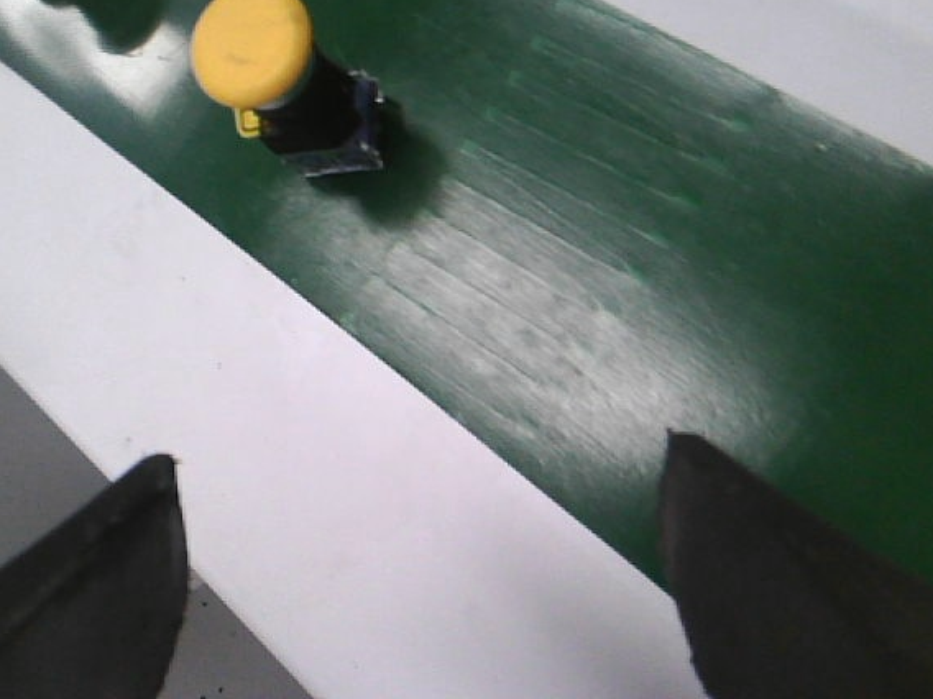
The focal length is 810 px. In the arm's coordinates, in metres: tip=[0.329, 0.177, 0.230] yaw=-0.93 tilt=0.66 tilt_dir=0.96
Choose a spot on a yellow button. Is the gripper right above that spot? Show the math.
Yellow button: at (252, 35)
Spot straight below the gripper: (545, 502)
Offset right in the image ≈ -0.062 m
Offset up in the image ≈ 0.123 m
Image right, in the arm's axes = (cos(yaw), sin(yaw)) = (cos(-0.93), sin(-0.93)) = (0.598, -0.802)
Image up, in the arm's axes = (-sin(yaw), cos(yaw)) = (0.802, 0.598)
Move = offset right × image right + offset up × image up = -0.062 × (0.598, -0.802) + 0.123 × (0.802, 0.598) = (0.062, 0.123) m
Target = tip + move = (0.329, 0.177) + (0.062, 0.123) = (0.391, 0.300) m
Distance to move = √(0.062² + 0.123²) = 0.138 m
Lined up (within 0.02 m)? 0.138 ≥ 0.02, so no
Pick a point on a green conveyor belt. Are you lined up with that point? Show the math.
Green conveyor belt: at (613, 243)
Spot straight below the gripper: (545, 502)
Offset right in the image ≈ 0.028 m
Offset up in the image ≈ 0.081 m
Image right, in the arm's axes = (cos(yaw), sin(yaw)) = (cos(-0.93), sin(-0.93)) = (0.598, -0.802)
Image up, in the arm's axes = (-sin(yaw), cos(yaw)) = (0.802, 0.598)
Move = offset right × image right + offset up × image up = 0.028 × (0.598, -0.802) + 0.081 × (0.802, 0.598) = (0.082, 0.026) m
Target = tip + move = (0.329, 0.177) + (0.082, 0.026) = (0.411, 0.203) m
Distance to move = √(0.082² + 0.026²) = 0.086 m
Lined up (within 0.02 m)? 0.086 ≥ 0.02, so no
